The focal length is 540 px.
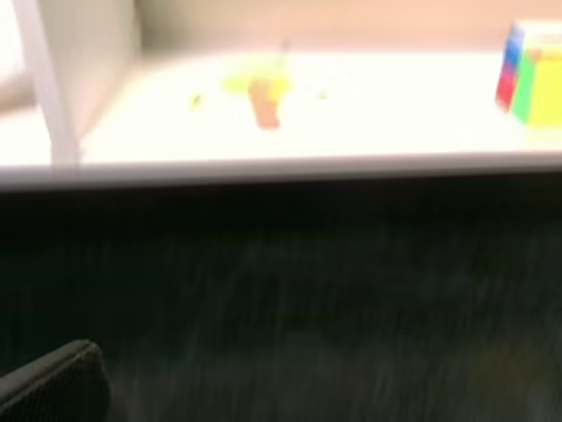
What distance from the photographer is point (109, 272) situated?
357mm

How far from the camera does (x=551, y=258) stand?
13.36 inches

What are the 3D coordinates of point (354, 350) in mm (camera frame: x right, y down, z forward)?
(40, 75, 291)

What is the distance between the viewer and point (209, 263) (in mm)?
357

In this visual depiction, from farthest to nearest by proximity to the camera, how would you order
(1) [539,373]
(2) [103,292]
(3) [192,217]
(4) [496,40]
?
(4) [496,40], (3) [192,217], (2) [103,292], (1) [539,373]

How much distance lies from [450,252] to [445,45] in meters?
0.196

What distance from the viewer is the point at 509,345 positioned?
284 mm

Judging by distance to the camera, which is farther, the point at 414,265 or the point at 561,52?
the point at 414,265

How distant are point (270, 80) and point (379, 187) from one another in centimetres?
11.6

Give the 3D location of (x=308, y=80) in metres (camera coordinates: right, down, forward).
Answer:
(0.020, -0.093, 0.384)

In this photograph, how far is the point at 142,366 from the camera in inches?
11.51

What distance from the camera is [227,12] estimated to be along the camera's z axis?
1.509 ft

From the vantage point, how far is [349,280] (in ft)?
1.104

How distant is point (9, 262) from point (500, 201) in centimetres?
33.8

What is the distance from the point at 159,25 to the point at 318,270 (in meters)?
0.259

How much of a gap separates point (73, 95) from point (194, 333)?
14.5 centimetres

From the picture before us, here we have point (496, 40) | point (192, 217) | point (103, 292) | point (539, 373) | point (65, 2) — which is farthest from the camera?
point (496, 40)

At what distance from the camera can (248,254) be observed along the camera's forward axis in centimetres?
36.2

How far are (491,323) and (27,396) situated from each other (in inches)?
10.61

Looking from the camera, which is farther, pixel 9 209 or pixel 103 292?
pixel 9 209

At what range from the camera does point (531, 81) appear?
0.987ft

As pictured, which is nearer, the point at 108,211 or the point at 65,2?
the point at 65,2

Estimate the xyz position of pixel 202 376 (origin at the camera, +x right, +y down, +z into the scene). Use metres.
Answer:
(-0.038, 0.083, 0.284)
